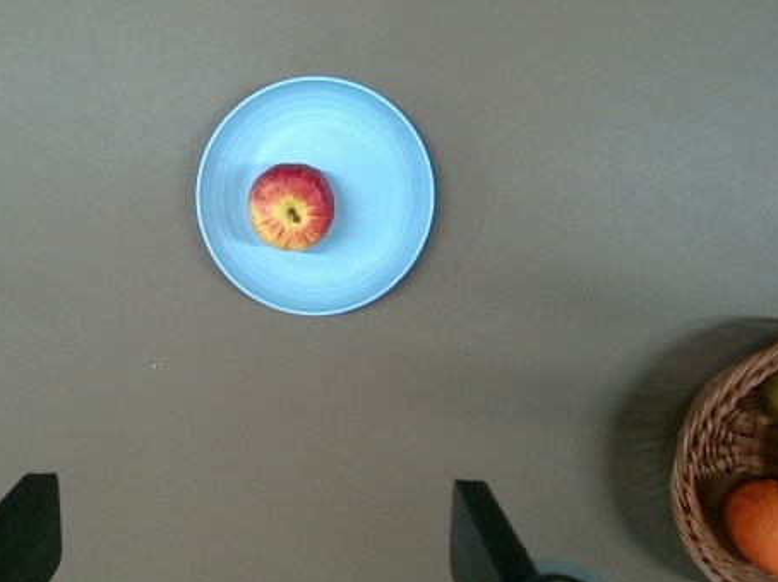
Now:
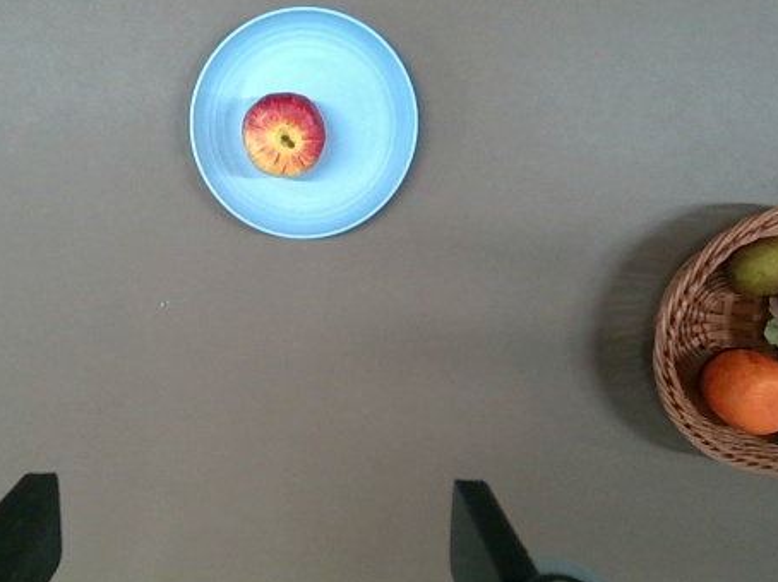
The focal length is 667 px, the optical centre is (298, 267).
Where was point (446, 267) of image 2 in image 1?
[453, 357]
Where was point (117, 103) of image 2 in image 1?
[126, 157]
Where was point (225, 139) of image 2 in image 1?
[232, 204]
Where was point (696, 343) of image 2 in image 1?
[722, 465]
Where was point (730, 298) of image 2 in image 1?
[764, 421]
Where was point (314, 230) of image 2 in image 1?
[316, 306]
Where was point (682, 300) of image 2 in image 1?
[708, 421]
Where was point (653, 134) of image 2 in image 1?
[689, 236]
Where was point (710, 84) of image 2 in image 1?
[754, 189]
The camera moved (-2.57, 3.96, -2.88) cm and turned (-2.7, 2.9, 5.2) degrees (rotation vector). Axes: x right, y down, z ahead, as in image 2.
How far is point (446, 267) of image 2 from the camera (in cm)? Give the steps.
Match in image 1: (453, 357)
Lens distortion: small
Corrected for the turn = (453, 357) rotated by (2.7, -2.9, -5.2) degrees = (423, 312)
Parallax in y = 312 - 267 = 45 px
Pixels from centre = 312 - 267 = 45 px
Depth = (focal length * move down - pixels from centre * move ahead) / parallax = (667 * 3.96 - 45 * (-2.88)) / 45 = (2641.32 - (-129.6)) / 45 = 2770.92 / 45 = 61.6 cm
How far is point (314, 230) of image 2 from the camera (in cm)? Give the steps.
Match in image 1: (316, 306)
Lens distortion: small
Corrected for the turn = (316, 306) rotated by (2.7, -2.9, -5.2) degrees = (284, 274)
Parallax in y = 274 - 230 = 44 px
Pixels from centre = 274 - 267 = 7 px
Depth = (focal length * move down - pixels from centre * move ahead) / parallax = (667 * 3.96 - 7 * (-2.88)) / 44 = (2641.32 - (-20.16)) / 44 = 2661.48 / 44 = 60.5 cm
